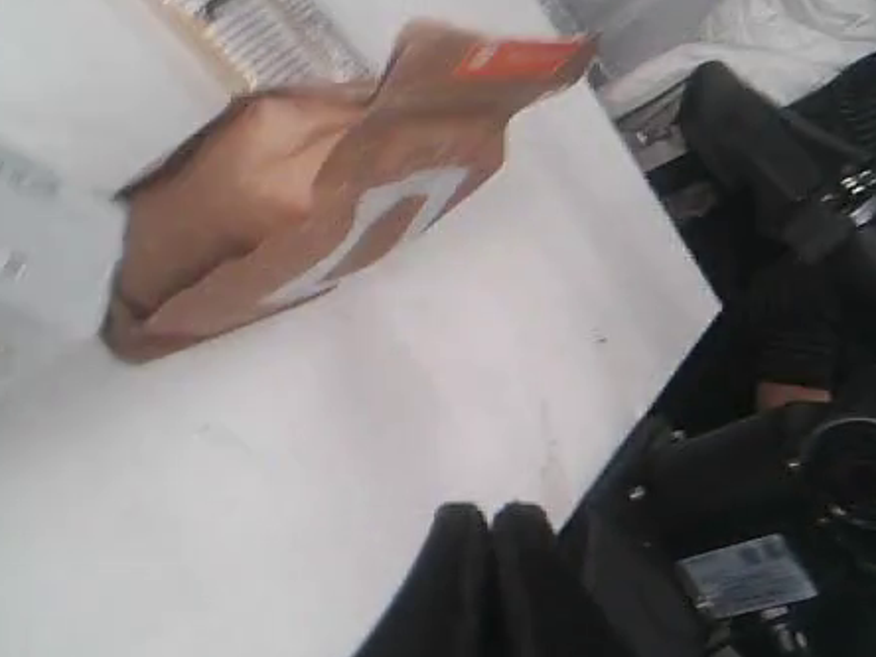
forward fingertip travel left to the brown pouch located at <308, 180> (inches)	5.6
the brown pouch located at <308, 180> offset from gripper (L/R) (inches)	left 1.7
